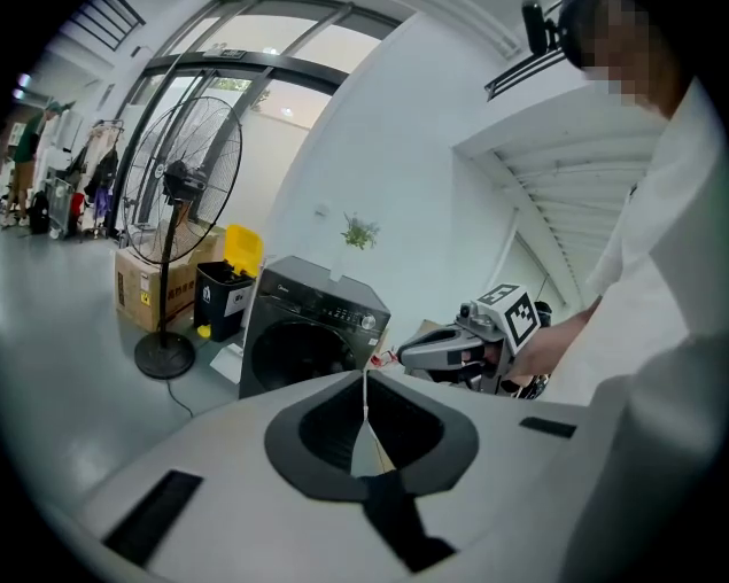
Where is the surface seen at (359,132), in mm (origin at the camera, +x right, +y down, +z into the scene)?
(-38, -1296, 1116)

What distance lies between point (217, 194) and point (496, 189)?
9.487 ft

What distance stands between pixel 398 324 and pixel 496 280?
141.8cm

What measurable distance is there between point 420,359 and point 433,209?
155.1 centimetres

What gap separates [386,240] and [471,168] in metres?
1.190

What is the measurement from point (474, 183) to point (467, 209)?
30.2 cm

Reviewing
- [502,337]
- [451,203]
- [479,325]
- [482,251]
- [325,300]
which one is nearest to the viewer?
[502,337]

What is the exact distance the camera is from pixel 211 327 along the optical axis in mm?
1030

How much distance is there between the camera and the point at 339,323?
723mm

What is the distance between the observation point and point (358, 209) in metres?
1.292

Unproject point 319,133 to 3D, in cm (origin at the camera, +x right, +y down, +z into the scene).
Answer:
(-35.5, -125.1, 106.6)

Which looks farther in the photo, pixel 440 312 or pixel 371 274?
pixel 440 312

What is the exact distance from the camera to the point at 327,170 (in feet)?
3.837

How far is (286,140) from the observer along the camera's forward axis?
4.062 ft

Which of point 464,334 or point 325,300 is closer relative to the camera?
point 464,334

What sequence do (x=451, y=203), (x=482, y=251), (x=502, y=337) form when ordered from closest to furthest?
(x=502, y=337)
(x=451, y=203)
(x=482, y=251)

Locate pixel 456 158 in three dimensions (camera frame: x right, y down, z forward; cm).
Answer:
(87.0, -125.9, 129.1)

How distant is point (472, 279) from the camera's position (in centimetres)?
170.9

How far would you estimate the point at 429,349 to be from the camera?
19.4cm

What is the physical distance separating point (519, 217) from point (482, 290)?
1044 mm

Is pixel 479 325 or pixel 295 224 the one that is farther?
pixel 295 224

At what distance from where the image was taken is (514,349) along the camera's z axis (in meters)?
0.166

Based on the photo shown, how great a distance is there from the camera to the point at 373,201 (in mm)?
1293
